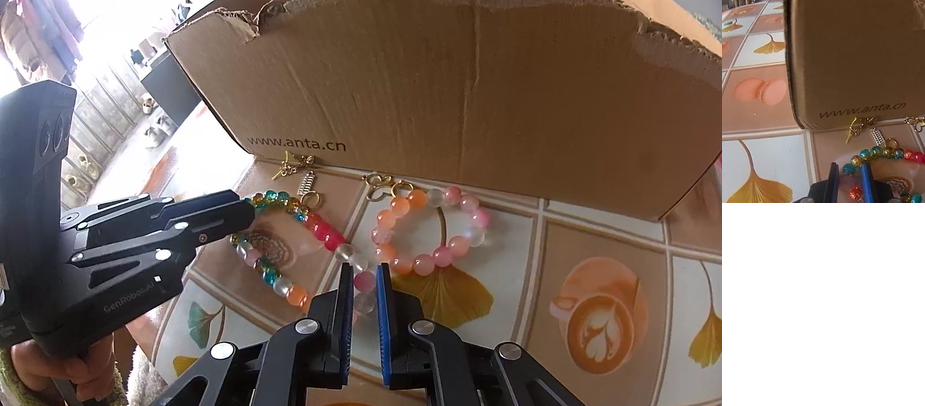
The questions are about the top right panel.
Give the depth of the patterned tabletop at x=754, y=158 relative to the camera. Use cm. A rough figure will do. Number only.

13

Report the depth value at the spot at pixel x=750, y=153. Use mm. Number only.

130

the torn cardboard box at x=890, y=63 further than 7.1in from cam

nope

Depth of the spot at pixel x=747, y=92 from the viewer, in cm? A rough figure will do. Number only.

18

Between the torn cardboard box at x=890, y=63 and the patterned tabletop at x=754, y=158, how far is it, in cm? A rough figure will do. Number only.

12

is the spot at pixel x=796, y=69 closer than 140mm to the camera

yep

